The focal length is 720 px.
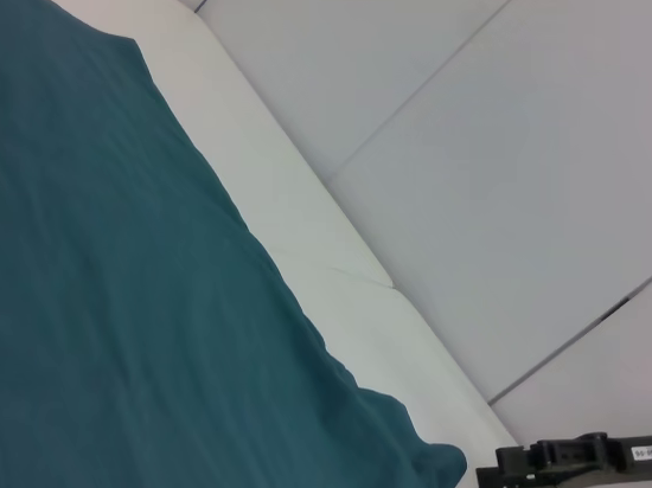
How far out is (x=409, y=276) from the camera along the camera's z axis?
3.050ft

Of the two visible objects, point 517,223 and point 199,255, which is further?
point 517,223

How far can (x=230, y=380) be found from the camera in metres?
0.434

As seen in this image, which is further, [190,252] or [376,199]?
[376,199]

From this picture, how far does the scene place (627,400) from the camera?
788 mm

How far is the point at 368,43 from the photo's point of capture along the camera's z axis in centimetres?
99.4

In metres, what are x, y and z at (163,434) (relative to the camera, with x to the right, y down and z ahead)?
(-0.080, 0.093, 0.350)

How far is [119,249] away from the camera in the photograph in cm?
44.4

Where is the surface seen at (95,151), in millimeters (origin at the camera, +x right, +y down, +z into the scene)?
(-165, -67, 519)

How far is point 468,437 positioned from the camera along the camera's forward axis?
2.321 feet

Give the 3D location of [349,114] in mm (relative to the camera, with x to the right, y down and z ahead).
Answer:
(32, -179, 1002)

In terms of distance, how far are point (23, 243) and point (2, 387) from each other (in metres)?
0.104

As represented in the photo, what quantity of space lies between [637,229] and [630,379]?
0.163 metres

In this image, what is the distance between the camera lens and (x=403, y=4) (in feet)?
3.180

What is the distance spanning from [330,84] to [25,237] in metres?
0.698

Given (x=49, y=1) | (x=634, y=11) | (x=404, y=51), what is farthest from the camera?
(x=404, y=51)

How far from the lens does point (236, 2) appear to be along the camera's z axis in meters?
1.118

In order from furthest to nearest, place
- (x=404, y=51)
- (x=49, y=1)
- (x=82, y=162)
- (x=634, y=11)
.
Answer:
1. (x=404, y=51)
2. (x=634, y=11)
3. (x=49, y=1)
4. (x=82, y=162)

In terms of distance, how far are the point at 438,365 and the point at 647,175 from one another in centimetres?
30.6

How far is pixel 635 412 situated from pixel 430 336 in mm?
232

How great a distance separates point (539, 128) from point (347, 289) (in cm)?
31.2

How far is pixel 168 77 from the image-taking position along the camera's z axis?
793mm

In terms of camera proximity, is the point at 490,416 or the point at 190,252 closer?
the point at 190,252
